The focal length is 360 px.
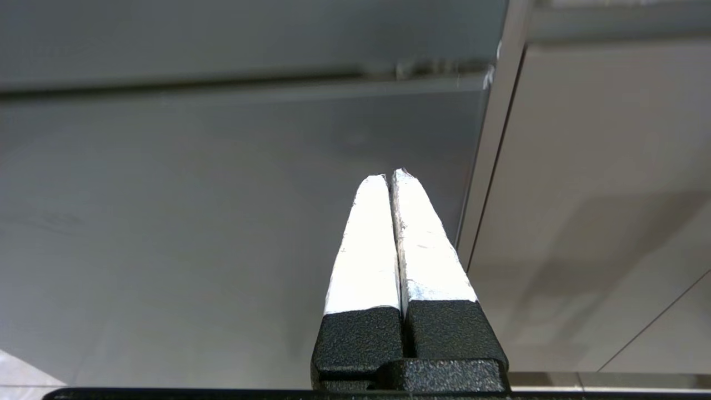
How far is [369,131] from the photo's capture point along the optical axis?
23.6cm

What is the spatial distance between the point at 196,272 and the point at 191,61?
0.218 meters

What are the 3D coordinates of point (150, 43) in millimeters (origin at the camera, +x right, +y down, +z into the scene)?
(-112, -89, 194)

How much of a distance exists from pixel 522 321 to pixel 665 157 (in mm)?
339

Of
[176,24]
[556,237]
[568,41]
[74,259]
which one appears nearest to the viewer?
[176,24]

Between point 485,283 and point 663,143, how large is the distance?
0.266m

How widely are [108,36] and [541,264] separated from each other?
0.504 metres

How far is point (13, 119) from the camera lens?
0.228 metres

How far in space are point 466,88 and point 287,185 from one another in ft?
0.462

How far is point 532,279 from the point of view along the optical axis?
1.644ft

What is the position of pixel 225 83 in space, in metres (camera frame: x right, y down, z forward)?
(-0.077, -0.073, 0.211)

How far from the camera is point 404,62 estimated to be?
20.4 centimetres

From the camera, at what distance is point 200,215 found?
0.291 metres

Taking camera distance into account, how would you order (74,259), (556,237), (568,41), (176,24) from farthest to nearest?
(556,237) > (74,259) > (568,41) > (176,24)

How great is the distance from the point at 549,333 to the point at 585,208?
0.319 metres

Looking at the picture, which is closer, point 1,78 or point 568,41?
point 1,78

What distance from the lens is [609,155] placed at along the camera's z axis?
34.6 centimetres

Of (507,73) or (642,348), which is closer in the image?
(507,73)

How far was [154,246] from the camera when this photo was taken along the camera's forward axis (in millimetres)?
320

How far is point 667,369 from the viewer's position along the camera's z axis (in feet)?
2.365

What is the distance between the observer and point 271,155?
9.79 inches

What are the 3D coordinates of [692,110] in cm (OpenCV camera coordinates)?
(29.2, -8.4, 31.0)

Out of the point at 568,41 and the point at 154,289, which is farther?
the point at 154,289
